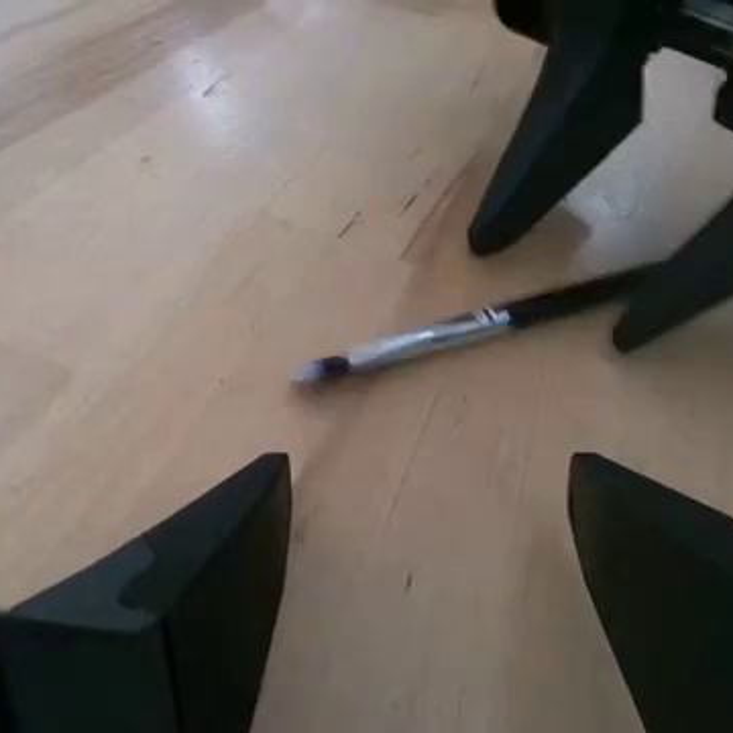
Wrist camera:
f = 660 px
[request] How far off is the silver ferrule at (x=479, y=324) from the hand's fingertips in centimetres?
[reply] approx. 5.1 centimetres
